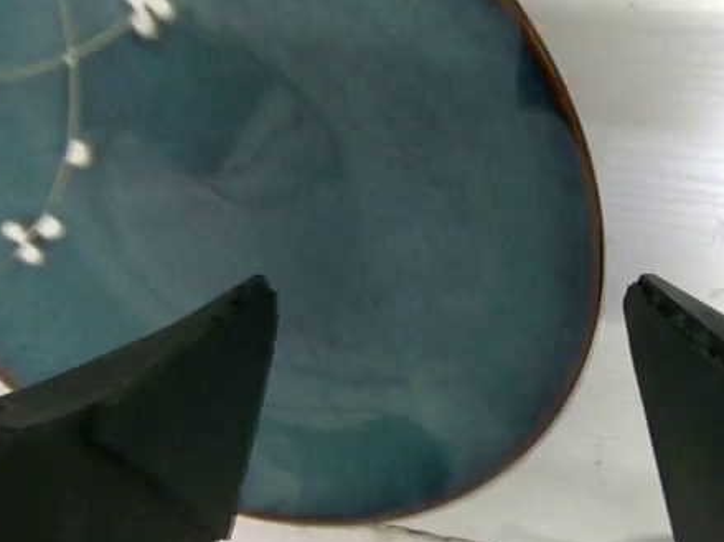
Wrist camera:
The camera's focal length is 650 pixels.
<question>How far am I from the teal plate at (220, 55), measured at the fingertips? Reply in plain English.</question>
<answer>The distance separating the teal plate from the fingertips is 0.094 metres.</answer>
